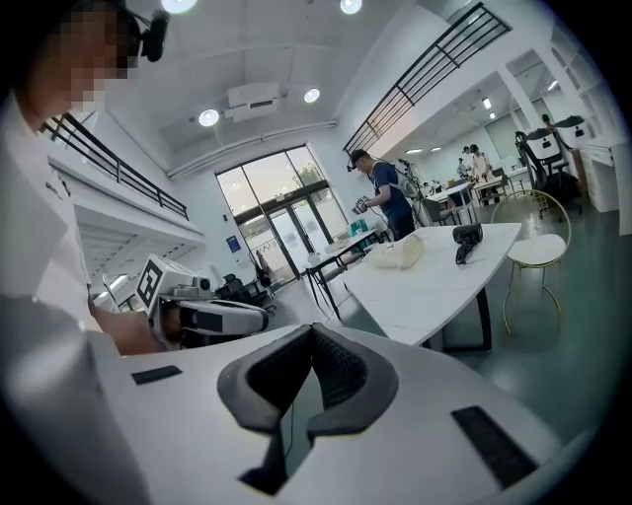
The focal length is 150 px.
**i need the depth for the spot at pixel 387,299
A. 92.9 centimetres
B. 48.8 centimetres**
B

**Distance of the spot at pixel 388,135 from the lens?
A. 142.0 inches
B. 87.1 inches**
A

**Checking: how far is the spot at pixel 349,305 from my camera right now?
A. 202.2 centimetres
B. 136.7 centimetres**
A

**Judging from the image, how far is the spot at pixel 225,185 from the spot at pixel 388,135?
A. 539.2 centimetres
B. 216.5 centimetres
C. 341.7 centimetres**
A

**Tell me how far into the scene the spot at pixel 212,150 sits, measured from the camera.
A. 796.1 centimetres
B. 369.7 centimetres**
B

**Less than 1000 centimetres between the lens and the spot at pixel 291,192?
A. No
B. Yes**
B

